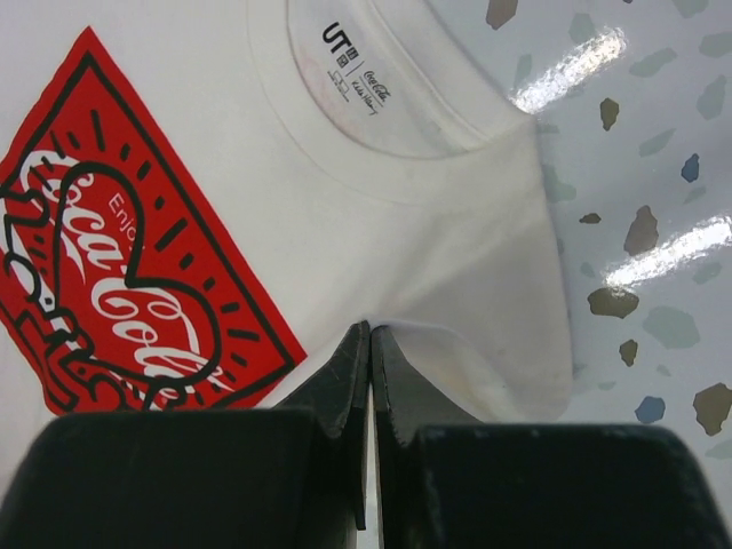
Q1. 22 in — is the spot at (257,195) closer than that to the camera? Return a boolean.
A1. True

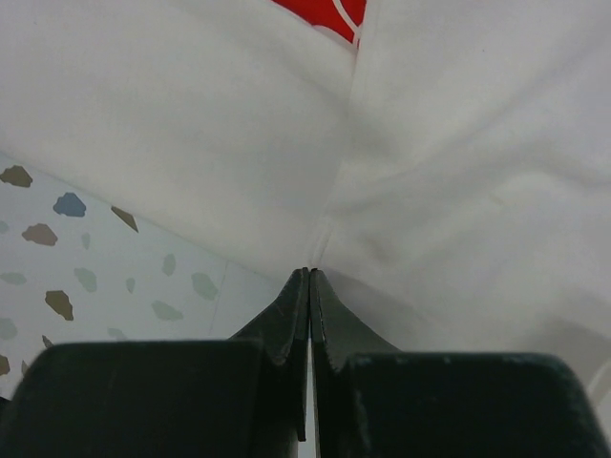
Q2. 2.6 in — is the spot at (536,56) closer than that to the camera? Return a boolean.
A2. False

